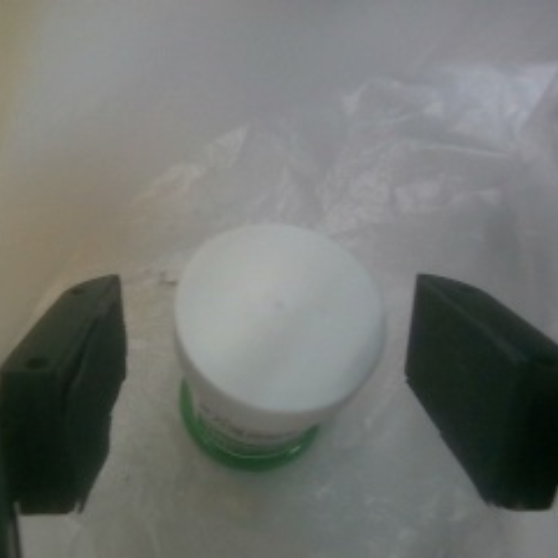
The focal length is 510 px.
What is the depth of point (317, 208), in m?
0.182
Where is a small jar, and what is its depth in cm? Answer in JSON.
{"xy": [277, 338], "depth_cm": 9.9}
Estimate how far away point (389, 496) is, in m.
0.132
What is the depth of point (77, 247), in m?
0.164
